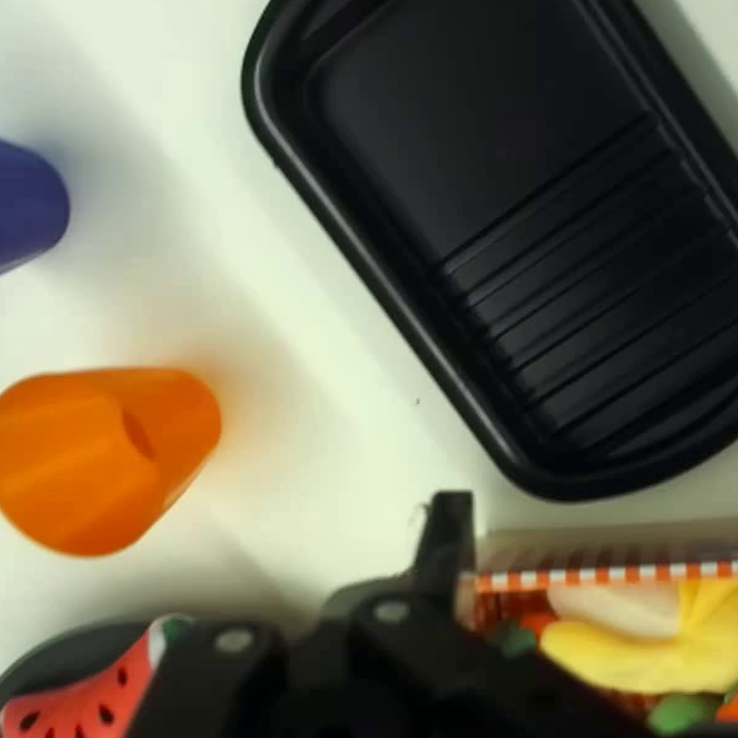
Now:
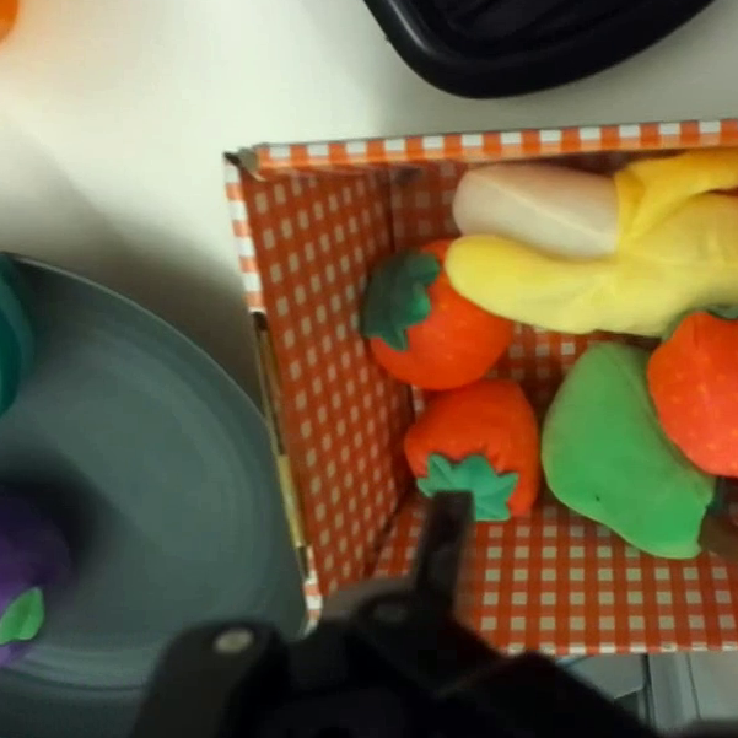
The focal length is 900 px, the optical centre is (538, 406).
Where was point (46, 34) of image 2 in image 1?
[242, 454]
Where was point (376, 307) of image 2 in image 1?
hidden
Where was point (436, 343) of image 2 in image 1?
hidden
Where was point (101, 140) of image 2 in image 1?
[276, 526]
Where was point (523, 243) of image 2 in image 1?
[604, 627]
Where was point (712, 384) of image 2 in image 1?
out of view
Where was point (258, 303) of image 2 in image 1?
hidden
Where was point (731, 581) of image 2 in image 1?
out of view
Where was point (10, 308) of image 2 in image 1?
hidden
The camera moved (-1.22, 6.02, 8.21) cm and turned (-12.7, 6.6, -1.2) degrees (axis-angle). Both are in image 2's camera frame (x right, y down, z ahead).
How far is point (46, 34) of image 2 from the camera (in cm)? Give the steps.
In image 1: (242, 454)
Lens distortion: small
Corrected for the turn = (242, 454) rotated by (12.7, -6.6, 1.2) degrees = (118, 243)
Shift in y = 243 - 34 = 209 px
Pixels from centre = 243 - 406 = -163 px
Depth = (focal length * move down - pixels from centre * move ahead) / shift = (900 * 6.02 - (-163) * 8.21) / 209 = (5418 - (-1338.23)) / 209 = 6756.23 / 209 = 32.3 cm
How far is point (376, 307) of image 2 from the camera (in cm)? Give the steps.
In image 1: hidden, so can't triangulate
Depth by eye ~ 31.6 cm
